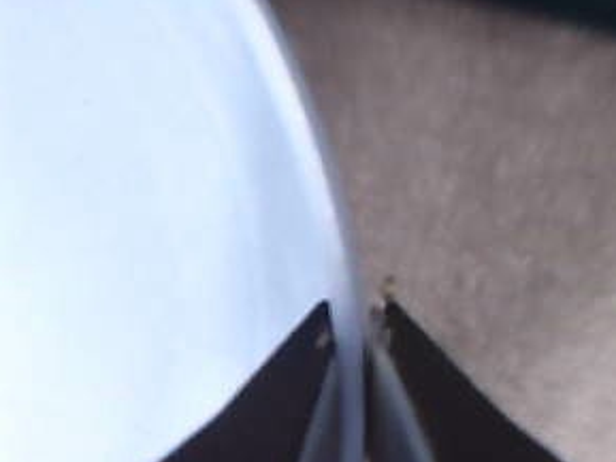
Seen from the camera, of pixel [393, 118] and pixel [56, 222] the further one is pixel [393, 118].
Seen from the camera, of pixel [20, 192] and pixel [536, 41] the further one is pixel [536, 41].
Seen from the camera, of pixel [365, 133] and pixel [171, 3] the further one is pixel [365, 133].
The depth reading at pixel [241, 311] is 15 cm.
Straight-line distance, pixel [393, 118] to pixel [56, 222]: 10 cm.
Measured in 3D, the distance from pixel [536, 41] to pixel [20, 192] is 12 cm.
